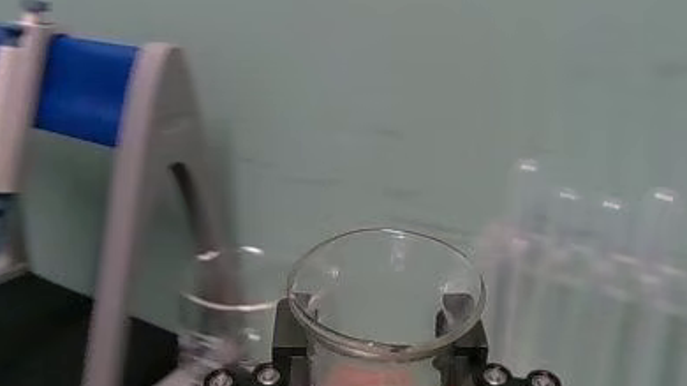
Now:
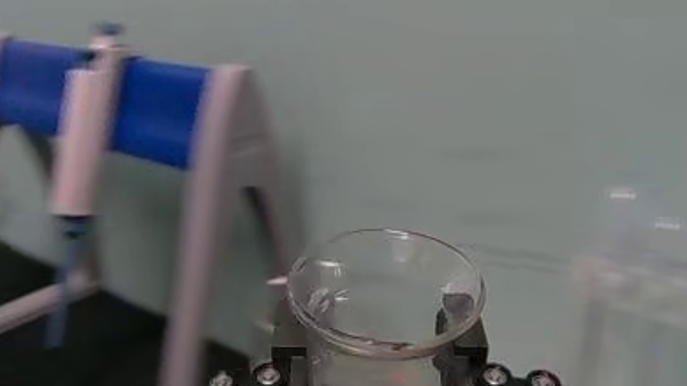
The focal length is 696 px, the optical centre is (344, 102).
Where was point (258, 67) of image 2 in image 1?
[185, 46]
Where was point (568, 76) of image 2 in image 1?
[480, 57]
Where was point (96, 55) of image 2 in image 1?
[22, 32]
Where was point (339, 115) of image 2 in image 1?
[265, 94]
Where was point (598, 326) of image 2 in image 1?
[505, 290]
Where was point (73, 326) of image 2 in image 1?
out of view
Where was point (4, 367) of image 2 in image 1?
out of view
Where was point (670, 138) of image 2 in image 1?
[571, 114]
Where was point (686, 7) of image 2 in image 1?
out of view
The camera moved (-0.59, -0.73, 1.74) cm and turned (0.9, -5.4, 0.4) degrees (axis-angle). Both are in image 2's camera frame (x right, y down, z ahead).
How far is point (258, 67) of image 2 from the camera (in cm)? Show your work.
Same point in image 1: (185, 46)
Lens distortion: small
Without the rotation = (185, 46) rotated by (-0.9, 5.4, -0.4) degrees = (253, 59)
Disparity in y = 59 - 67 = -8 px, too small to triangulate
Estimated depth ≈ 54.7 cm
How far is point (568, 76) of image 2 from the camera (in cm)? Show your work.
Same point in image 1: (480, 57)
Lens distortion: small
Without the rotation = (480, 57) rotated by (-0.9, 5.4, -0.4) degrees = (549, 66)
Disparity in x = 549 - 568 = -19 px
Pixels from centre = 549 - 344 = 205 px
Depth = (focal length × move right - pixels from centre × move ahead) / disparity = (696 × (-0.59) - 205 × 1.74) / (-19) = (-410.64 - 356.7) / (-19) = -767.34 / (-19) = 40.4 cm
